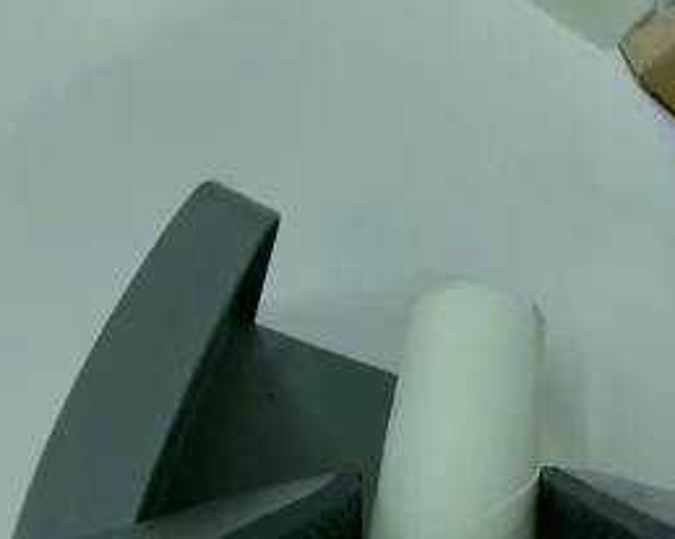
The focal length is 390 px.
(1) From this vantage point, how far off is the spot at column 645, row 290?
Solution: About 0.295 meters
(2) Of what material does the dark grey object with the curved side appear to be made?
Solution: The dark grey object appears to be made of plastic.
(3) checking depth order, the spot at column 199, row 66 or the spot at column 358, row 415 nearer the camera?
Solution: The spot at column 358, row 415
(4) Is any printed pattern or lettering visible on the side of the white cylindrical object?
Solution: No, the visible side of the white cylindrical object is plain, without any printed pattern or lettering.
(5) How far off is the tube at pixel column 454, row 480 from whoever took this picture?
Solution: About 0.076 meters
(6) Estimate how far the spot at column 350, row 295 lies from the spot at column 358, row 274 in the physical scene.
Solution: About 0.014 meters
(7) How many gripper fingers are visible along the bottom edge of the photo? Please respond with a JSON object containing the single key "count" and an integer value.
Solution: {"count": 2}
